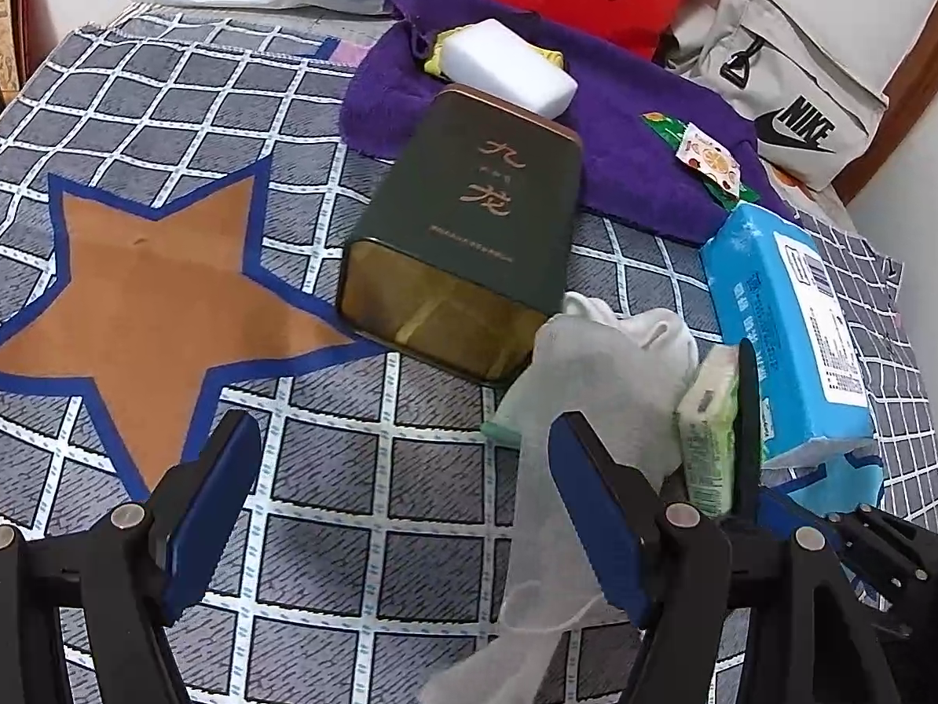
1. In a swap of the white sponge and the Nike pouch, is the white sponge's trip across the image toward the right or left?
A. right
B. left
A.
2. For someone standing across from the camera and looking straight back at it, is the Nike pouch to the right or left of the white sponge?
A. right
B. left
B.
